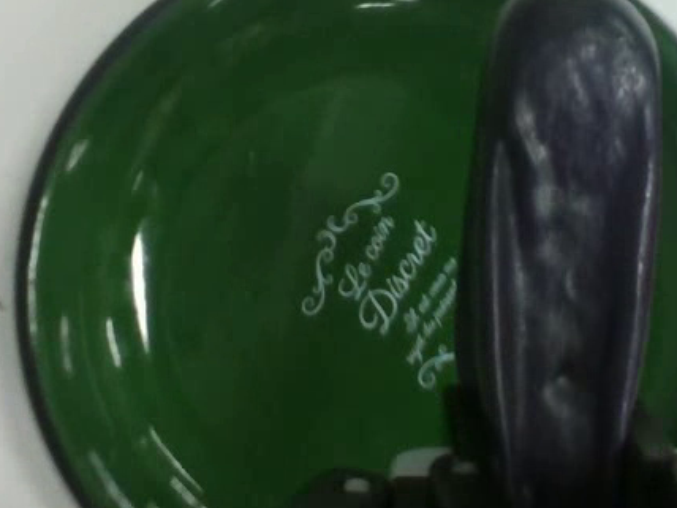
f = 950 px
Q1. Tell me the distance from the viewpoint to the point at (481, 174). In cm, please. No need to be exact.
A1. 16

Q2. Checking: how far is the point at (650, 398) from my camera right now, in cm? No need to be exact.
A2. 29

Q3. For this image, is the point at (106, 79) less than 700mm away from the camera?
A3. yes

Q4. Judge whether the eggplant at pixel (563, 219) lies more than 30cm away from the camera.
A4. no

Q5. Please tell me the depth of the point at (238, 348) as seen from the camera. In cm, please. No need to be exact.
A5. 30

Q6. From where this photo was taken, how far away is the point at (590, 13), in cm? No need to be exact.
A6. 16

